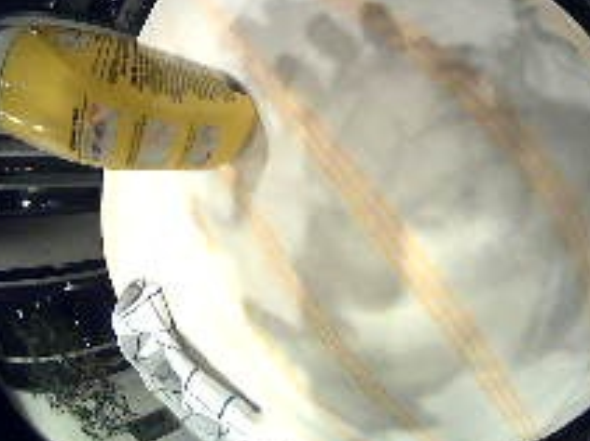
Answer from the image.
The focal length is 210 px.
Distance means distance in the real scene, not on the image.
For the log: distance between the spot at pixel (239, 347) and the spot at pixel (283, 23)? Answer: about 26.0 cm
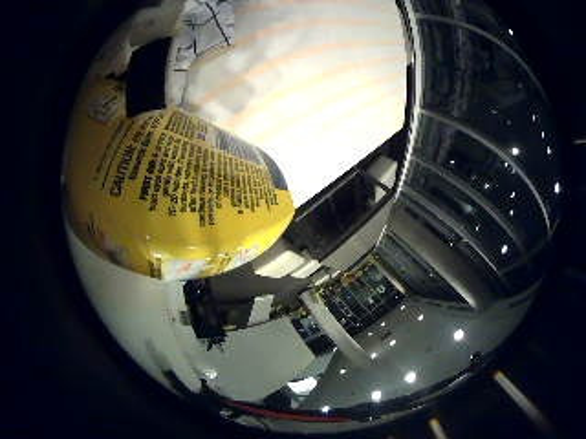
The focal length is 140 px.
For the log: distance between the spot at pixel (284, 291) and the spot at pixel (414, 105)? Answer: about 480.7 cm
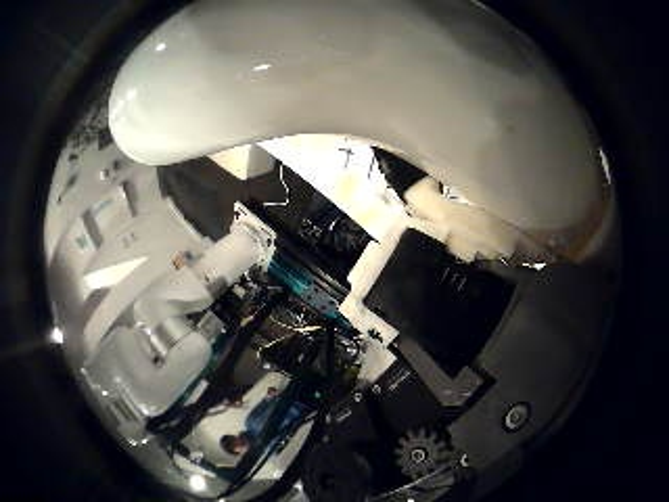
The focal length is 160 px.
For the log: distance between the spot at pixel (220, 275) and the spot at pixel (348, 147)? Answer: about 33.2 cm
